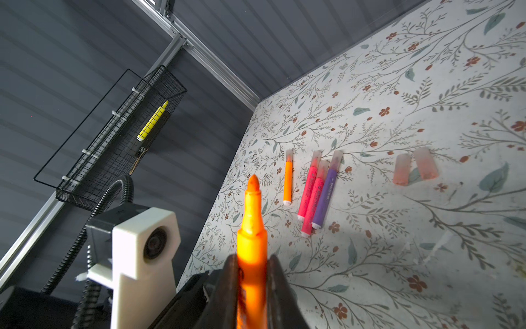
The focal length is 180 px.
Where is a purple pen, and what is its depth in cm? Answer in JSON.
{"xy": [322, 207], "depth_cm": 29.8}
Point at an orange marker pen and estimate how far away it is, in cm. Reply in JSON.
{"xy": [251, 234], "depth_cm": 7.6}
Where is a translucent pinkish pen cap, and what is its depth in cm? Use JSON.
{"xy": [324, 163], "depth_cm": 34.2}
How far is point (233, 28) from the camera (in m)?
0.610
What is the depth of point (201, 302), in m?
0.147
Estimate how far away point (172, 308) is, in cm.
13.8
